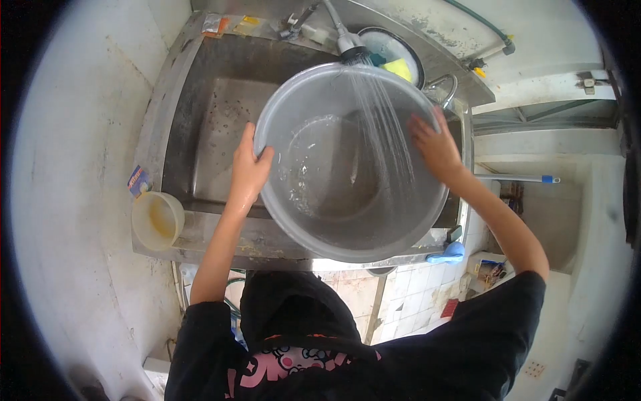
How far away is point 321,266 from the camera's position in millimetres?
1485

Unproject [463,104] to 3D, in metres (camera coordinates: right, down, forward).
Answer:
(0.634, -0.424, 0.724)

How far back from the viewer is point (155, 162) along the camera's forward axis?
358 mm

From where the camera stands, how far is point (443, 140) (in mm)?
326

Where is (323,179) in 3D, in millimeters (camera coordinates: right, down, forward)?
(-6, -43, 531)

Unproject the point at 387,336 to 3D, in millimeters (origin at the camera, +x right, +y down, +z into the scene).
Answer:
(641, 1454, 1695)

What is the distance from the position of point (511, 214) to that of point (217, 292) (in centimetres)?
49.0

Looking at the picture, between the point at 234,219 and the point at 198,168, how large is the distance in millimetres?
530

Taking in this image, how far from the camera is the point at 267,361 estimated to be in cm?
17.5

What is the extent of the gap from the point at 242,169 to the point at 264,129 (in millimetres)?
76

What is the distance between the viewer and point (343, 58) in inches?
10.94

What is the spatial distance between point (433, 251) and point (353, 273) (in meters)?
0.96

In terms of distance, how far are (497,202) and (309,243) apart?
0.994 ft

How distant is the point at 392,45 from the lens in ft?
1.50

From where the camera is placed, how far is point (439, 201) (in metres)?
0.35

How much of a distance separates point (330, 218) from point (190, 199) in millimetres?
532

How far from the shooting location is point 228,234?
0.26m

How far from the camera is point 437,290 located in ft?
6.36
